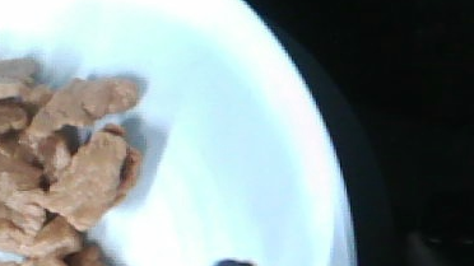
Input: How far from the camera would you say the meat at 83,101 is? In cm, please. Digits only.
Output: 16.5
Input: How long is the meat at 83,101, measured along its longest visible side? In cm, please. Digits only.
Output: 2.9
